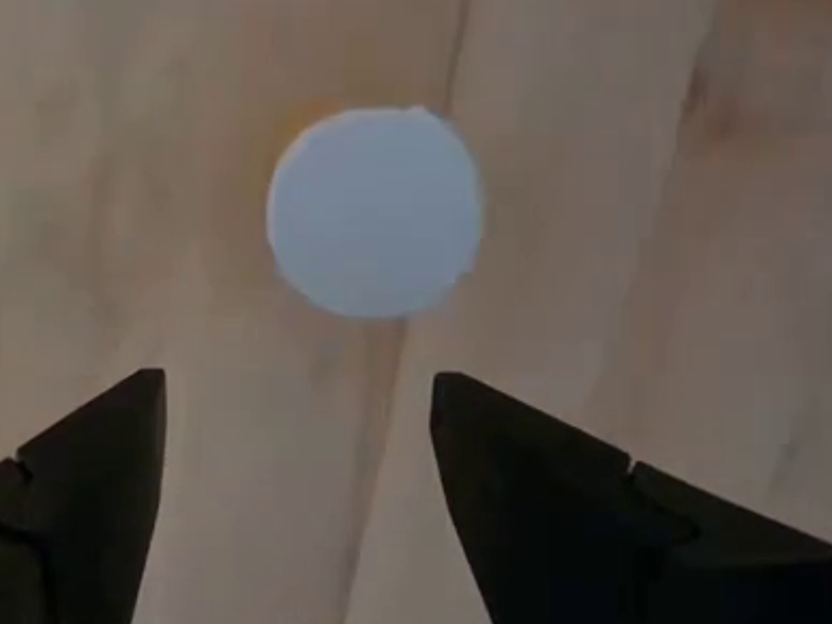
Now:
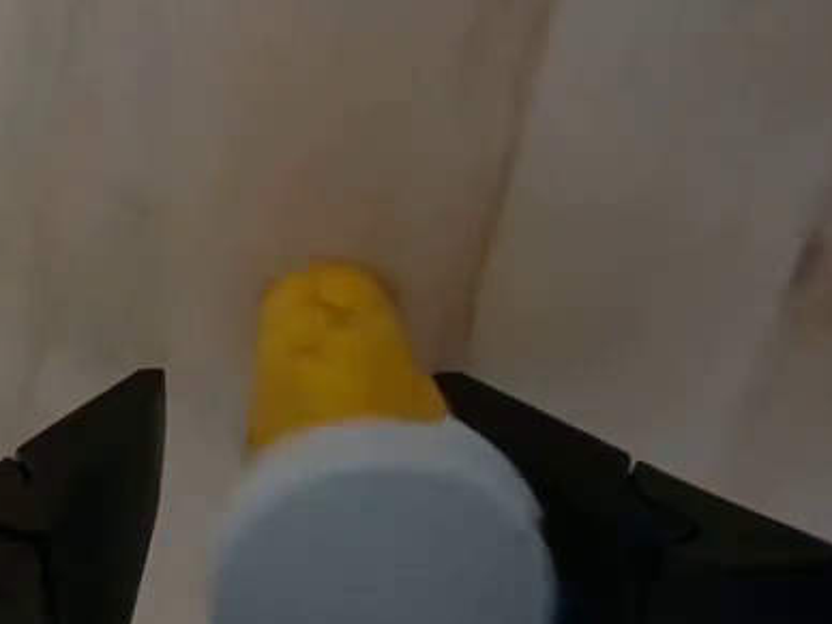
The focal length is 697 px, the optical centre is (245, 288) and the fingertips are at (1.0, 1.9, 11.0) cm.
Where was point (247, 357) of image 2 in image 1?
[263, 228]
